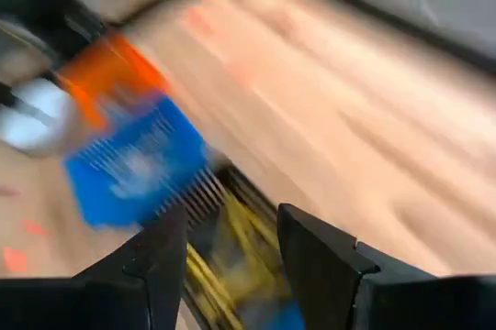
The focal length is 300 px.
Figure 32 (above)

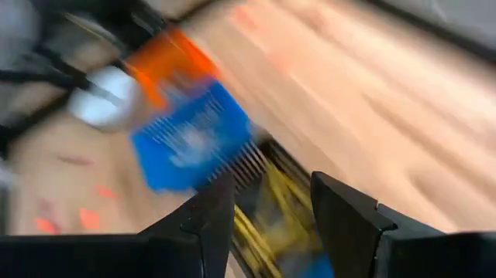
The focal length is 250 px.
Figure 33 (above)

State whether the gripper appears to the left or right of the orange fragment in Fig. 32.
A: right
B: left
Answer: A
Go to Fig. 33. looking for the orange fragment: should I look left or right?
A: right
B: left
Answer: B
